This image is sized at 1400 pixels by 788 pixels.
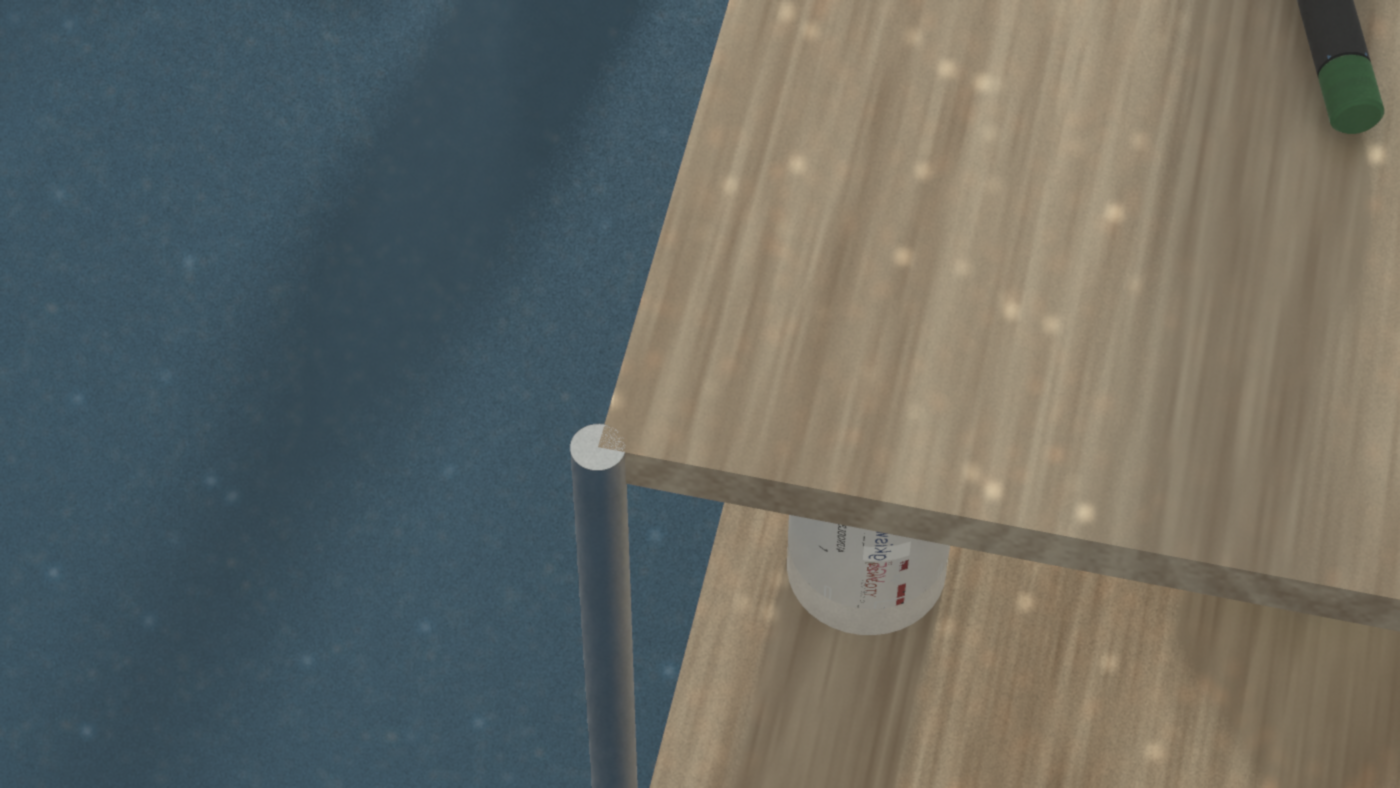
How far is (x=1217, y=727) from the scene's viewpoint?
0.838 meters

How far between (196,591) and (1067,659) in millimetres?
413

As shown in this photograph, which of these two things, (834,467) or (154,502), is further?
(154,502)

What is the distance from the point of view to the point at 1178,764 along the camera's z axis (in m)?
0.831

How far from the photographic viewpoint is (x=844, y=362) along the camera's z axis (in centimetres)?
63.6

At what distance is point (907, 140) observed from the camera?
0.670 m

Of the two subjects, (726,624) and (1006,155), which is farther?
(726,624)

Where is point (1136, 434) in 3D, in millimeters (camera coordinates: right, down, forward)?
(92, 9, 625)

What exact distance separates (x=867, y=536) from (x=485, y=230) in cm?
45.9

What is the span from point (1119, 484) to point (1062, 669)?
23.9cm

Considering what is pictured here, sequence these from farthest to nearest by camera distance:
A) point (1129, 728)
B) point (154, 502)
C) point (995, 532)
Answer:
point (154, 502), point (1129, 728), point (995, 532)

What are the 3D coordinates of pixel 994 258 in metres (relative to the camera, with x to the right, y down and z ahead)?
(0.065, -0.030, 0.651)

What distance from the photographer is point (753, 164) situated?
666 mm

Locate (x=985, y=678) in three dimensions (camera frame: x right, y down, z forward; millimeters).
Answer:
(82, 81, 847)

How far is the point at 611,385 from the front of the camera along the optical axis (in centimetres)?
119.1

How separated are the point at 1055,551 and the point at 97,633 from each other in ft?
1.953

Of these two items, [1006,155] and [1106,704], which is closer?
[1006,155]

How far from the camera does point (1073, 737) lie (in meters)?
0.836

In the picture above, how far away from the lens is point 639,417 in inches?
24.70

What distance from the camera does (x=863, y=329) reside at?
64.1cm

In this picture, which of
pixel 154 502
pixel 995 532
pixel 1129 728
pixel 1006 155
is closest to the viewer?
pixel 995 532

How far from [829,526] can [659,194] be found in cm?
45.2

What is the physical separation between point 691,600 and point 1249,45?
0.493m
